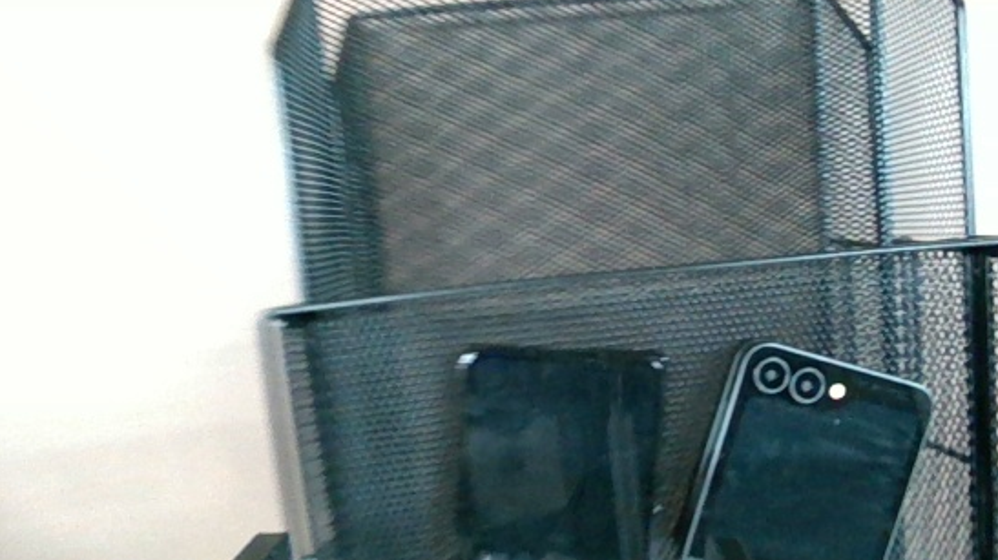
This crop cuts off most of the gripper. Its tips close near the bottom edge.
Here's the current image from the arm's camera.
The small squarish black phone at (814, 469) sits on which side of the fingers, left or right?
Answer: right
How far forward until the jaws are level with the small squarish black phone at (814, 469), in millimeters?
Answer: ~76 millimeters
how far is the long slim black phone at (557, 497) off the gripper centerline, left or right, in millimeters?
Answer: right: 13 millimeters
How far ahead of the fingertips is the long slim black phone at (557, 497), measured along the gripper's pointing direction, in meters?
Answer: ~0.079 meters
